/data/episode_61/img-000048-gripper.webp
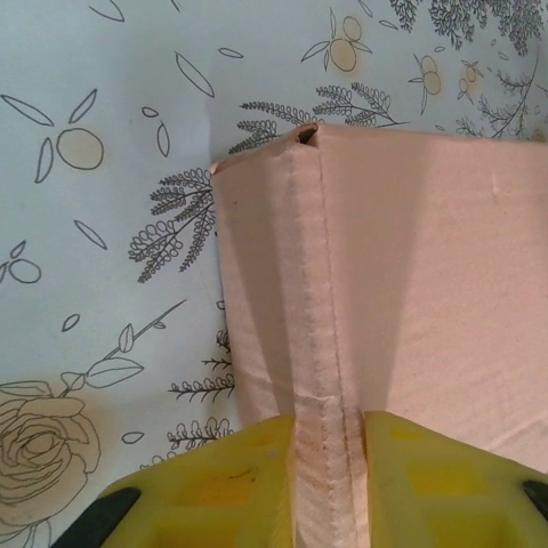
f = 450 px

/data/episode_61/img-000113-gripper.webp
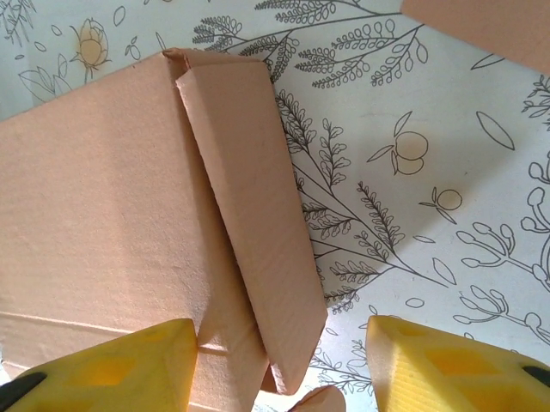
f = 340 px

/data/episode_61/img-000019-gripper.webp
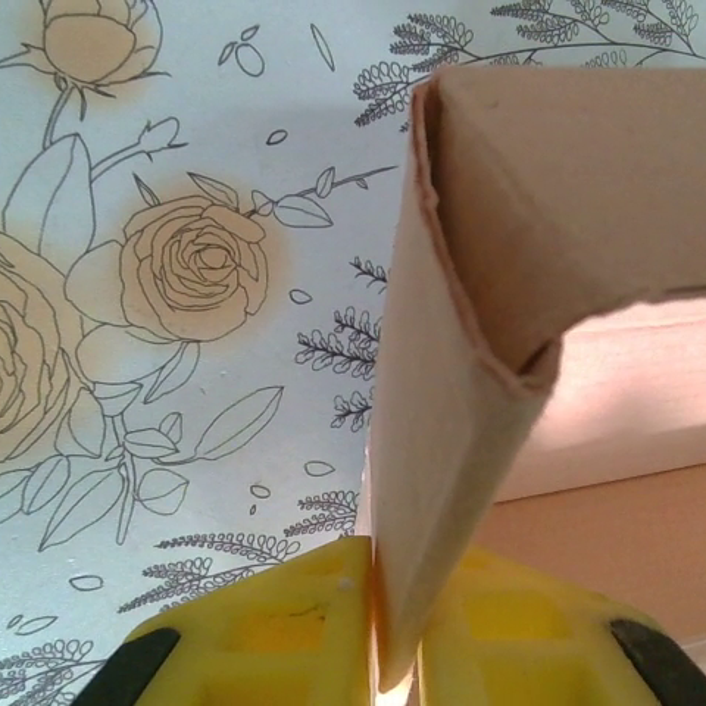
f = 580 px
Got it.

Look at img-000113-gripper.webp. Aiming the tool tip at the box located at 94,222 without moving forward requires 57 mm left and 23 mm up.
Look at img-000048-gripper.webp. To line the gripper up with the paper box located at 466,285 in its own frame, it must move 19 mm up.
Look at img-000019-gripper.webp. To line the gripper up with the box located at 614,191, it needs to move 22 mm right.
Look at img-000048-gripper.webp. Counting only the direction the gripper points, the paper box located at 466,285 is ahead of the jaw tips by 33 mm.
